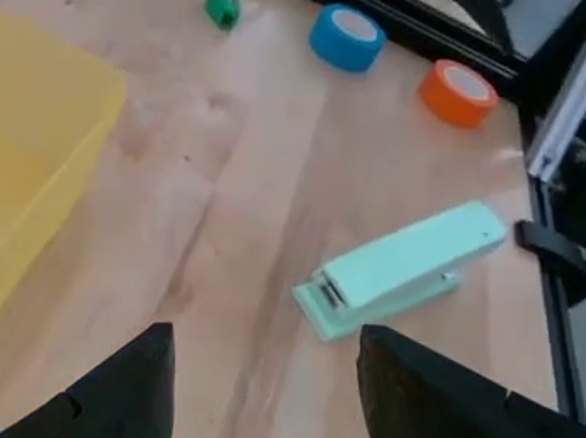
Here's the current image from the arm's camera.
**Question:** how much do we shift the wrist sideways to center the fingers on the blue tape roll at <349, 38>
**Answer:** 10.1 cm right

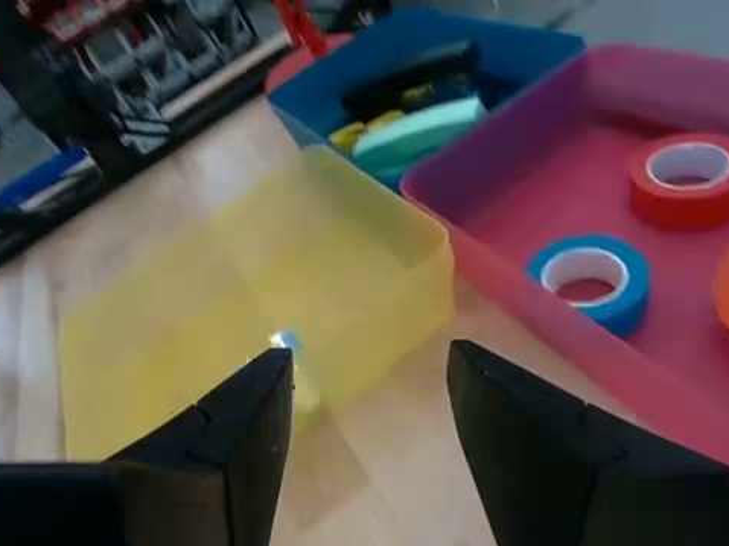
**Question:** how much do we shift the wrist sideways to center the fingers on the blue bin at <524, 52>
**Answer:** 15.7 cm right

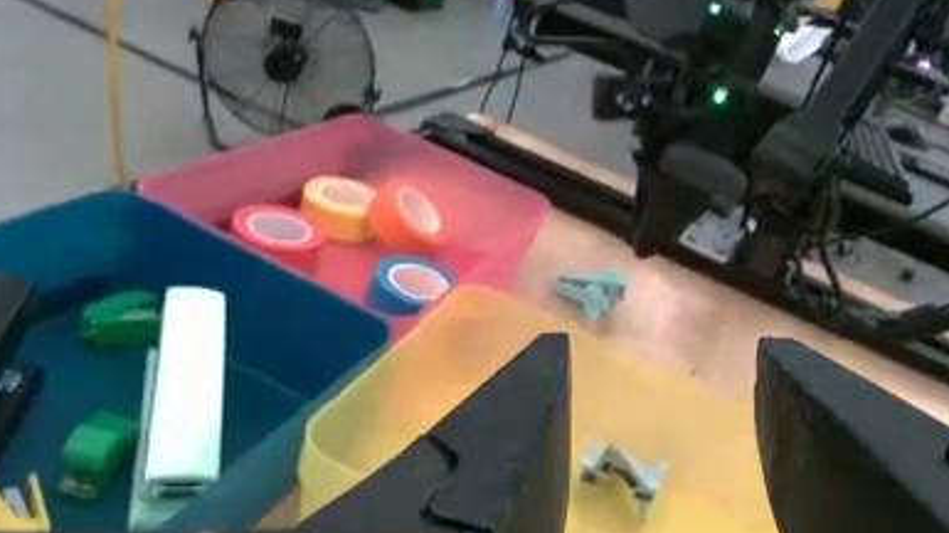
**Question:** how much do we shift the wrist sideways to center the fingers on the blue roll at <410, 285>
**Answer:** 12.7 cm left

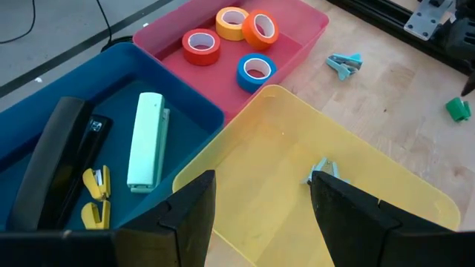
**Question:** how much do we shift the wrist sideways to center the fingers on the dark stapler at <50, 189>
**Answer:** 20.1 cm left

